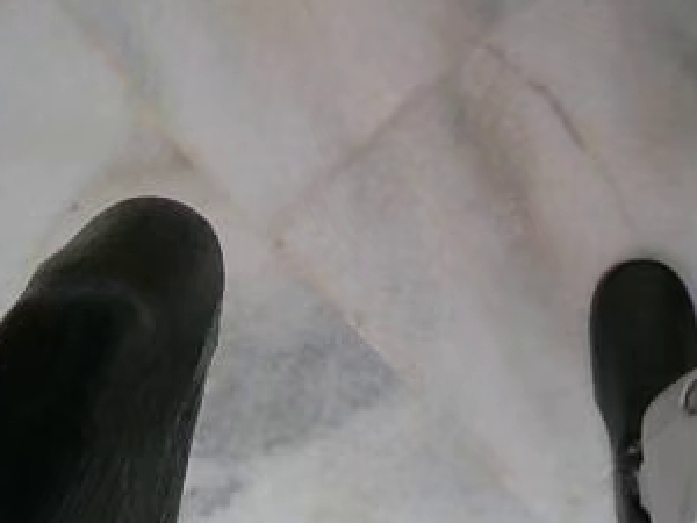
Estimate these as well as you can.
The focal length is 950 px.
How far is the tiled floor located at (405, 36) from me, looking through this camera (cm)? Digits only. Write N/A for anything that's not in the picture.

60.8

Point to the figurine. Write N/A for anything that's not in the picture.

N/A

